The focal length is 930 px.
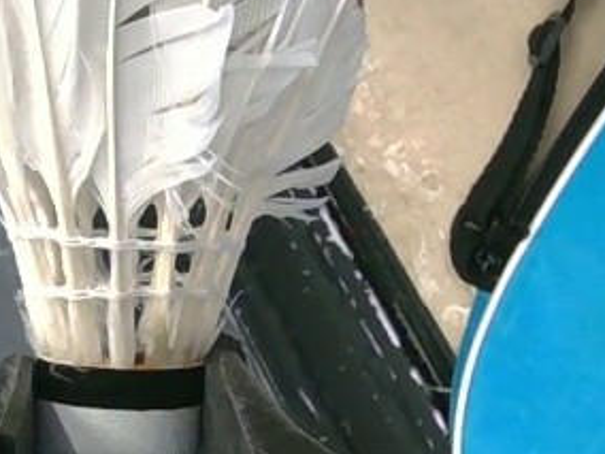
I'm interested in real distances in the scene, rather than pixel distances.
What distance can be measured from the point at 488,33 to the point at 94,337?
10.78 inches

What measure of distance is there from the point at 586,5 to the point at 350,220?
117 millimetres

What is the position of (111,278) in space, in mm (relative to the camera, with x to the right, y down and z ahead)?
(-26, 7, 121)

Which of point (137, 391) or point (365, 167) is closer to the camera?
point (137, 391)

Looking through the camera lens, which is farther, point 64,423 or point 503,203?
point 503,203

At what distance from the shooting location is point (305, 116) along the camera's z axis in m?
0.128

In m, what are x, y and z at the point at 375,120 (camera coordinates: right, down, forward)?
(0.027, -0.042, 0.387)

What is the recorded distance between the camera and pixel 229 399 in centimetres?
11.6

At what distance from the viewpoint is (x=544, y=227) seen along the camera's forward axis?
34.2 centimetres

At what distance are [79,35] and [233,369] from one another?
5.0 centimetres

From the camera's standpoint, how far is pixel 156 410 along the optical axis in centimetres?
12.7

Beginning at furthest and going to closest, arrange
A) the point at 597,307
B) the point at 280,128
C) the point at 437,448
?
the point at 437,448
the point at 597,307
the point at 280,128

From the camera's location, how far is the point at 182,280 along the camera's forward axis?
12.5 centimetres

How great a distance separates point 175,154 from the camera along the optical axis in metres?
0.116

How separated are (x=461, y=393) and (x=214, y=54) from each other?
261 mm

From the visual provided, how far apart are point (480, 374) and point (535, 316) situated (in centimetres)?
2.9

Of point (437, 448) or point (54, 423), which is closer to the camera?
point (54, 423)

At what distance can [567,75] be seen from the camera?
1.151ft

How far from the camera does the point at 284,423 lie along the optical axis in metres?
0.109

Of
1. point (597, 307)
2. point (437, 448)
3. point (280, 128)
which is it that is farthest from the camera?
point (437, 448)

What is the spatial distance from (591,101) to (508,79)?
0.112 feet

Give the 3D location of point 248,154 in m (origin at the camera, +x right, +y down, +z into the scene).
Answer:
(-0.008, -0.009, 0.124)

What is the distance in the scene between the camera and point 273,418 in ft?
0.360
